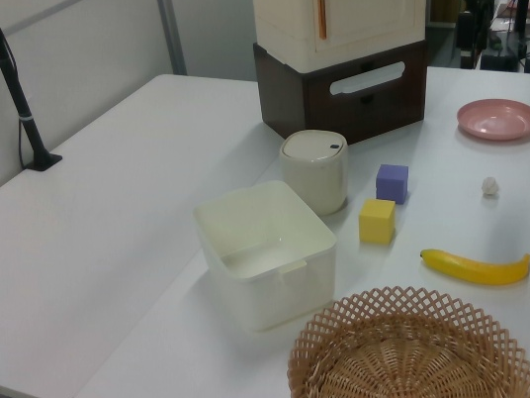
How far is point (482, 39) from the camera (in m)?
1.097
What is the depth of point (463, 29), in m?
0.986
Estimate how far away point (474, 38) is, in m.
1.010
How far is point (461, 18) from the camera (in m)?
0.979
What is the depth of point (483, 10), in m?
1.007
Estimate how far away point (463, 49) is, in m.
1.020
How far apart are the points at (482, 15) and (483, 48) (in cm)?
10.6
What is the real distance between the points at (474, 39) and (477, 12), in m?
0.042
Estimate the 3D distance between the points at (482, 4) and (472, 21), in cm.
5.9
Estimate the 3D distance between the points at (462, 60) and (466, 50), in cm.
1.9
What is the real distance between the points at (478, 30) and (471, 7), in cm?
3.9
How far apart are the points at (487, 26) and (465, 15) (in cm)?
12.3
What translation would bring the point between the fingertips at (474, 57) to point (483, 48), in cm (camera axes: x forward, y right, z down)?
2.6, 2.3, -2.5
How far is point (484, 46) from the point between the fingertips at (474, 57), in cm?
4.3
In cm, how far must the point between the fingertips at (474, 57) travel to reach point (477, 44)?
4.4
